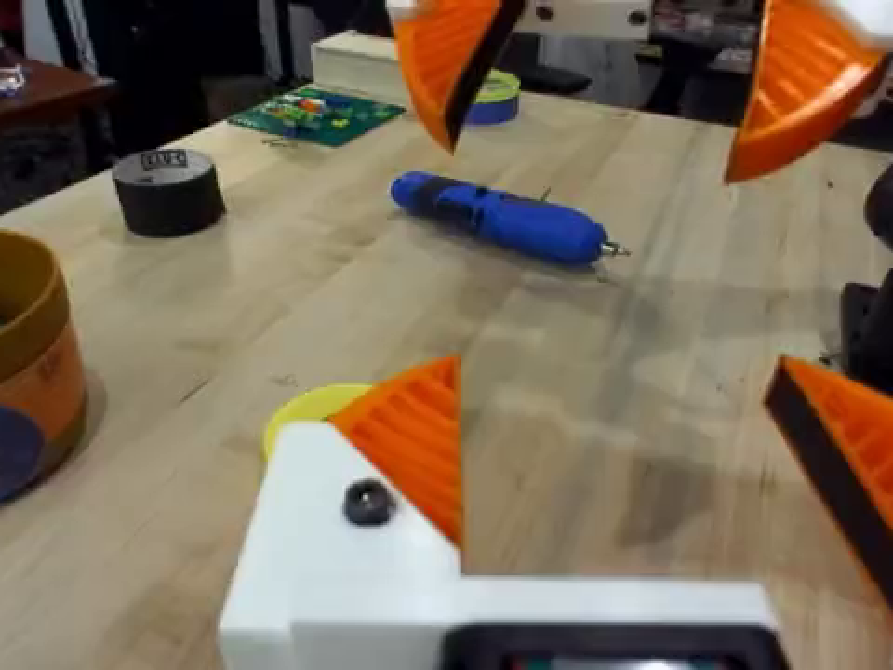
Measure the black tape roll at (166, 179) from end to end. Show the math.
Real size ≈ 8.0 cm
Endpoints: (122, 204), (215, 180)
Size in pixels = √((215 - 122)² + (204 - 180)²) = 96 px
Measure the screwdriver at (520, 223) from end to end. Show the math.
Real size ≈ 22.3 cm
Endpoints: (391, 186), (627, 254)
Size in pixels = √((627 - 391)² + (254 - 186)²) = 246 px
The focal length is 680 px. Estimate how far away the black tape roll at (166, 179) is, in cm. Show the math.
Depth = focal length × real size / size in pixels = 680 × 8.0 / 96 = 56.7 cm
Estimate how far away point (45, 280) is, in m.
0.38
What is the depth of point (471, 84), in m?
0.25
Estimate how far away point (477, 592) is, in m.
0.10
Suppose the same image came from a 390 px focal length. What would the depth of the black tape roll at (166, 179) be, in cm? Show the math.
Depth = focal length × real size / size in pixels = 390 × 8.0 / 96 = 32.5 cm
